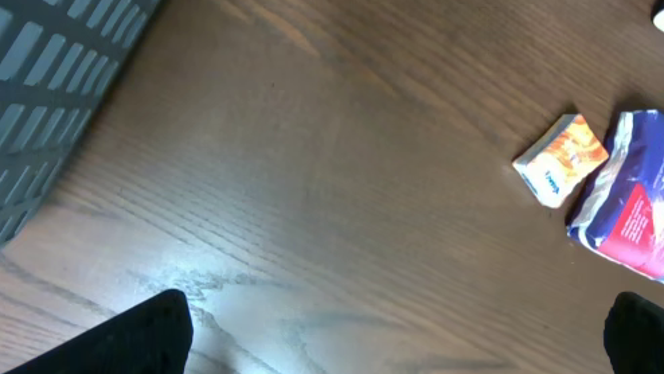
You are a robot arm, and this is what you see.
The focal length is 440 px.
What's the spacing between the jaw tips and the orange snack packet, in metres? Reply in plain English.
approx 0.328 m

